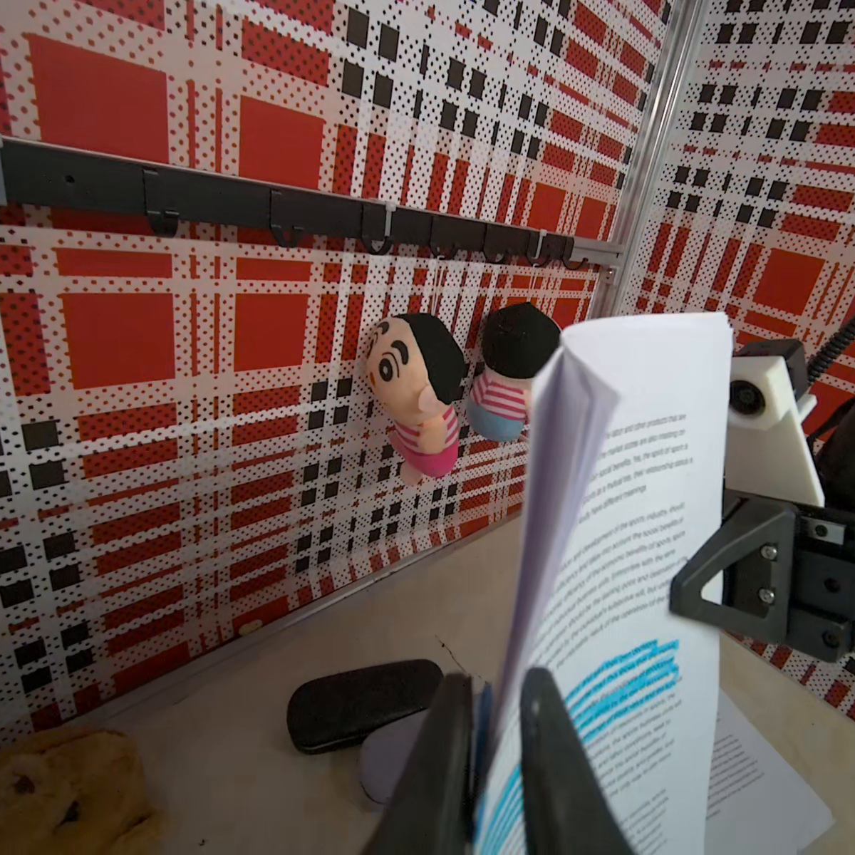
If the brown plush toy at [50, 796] is handed over to where the blue-highlighted document at [620, 639] sits, which way does it travel in the image, right or left? Answer: Right
If a radar at the camera scanned the scene, which of the blue-highlighted document at [620, 639] or the brown plush toy at [50, 796] would give the shorter echo delay? Answer: The blue-highlighted document
Someone says the blue-highlighted document at [620, 639] is farther from the camera than the brown plush toy at [50, 796]. Are they right? Answer: No
Splitting the photo into two halves along a vertical line through the gripper, is the blue-highlighted document at [620, 639] missing from the right or left part? Answer: Left
